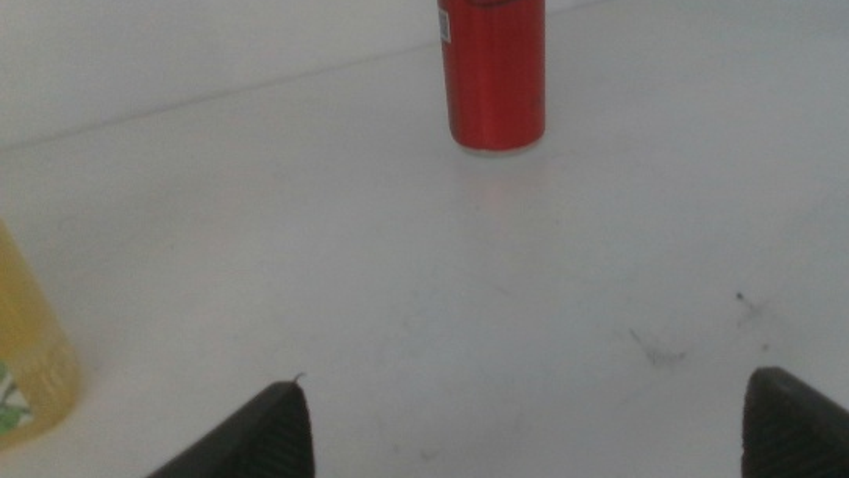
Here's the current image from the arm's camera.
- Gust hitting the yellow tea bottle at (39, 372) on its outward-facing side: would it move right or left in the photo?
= right
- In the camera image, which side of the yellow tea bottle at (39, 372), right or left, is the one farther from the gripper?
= left
